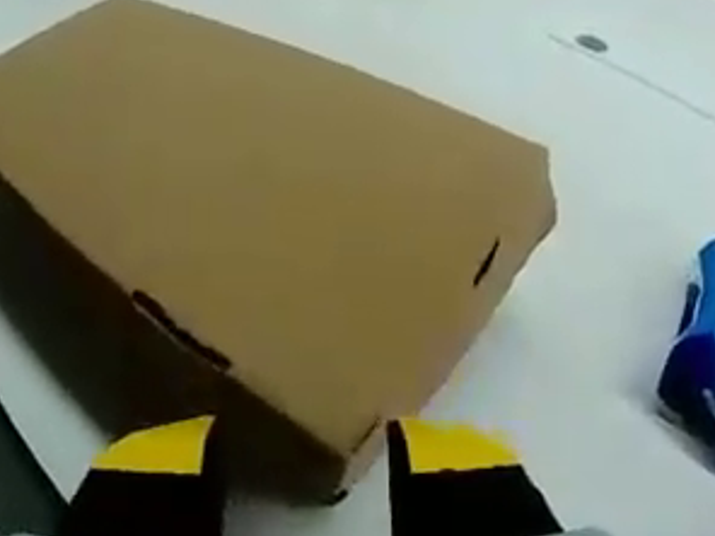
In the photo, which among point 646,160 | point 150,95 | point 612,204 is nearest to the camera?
point 150,95

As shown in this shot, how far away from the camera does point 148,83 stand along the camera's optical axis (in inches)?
8.83

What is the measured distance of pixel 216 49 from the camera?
24.4cm

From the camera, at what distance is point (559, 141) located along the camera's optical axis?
36.3cm

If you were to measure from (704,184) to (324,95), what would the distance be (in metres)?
0.329

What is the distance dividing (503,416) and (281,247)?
0.135 m

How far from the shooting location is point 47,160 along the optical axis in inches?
7.40

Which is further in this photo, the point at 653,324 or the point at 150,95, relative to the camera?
the point at 653,324

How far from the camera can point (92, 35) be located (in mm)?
252

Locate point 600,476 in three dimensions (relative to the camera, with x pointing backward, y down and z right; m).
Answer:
(-0.207, 0.101, 0.116)

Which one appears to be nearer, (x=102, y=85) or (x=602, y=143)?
(x=102, y=85)

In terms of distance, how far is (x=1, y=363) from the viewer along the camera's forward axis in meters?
0.214

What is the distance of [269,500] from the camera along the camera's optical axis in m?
0.196

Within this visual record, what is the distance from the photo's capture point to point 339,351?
0.480ft

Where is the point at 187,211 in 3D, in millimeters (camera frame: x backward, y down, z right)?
(-176, -20, -61)

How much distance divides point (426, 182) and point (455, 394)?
0.103 metres

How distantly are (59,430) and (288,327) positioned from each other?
14.0 cm

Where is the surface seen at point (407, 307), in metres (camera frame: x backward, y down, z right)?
(-0.157, 0.012, 0.015)

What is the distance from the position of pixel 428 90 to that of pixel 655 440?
306mm

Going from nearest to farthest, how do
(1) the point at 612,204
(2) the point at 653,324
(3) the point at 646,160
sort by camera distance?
1. (2) the point at 653,324
2. (1) the point at 612,204
3. (3) the point at 646,160

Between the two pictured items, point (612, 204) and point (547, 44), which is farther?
point (547, 44)

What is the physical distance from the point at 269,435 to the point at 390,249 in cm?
7.2

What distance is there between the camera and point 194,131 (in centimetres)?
20.2
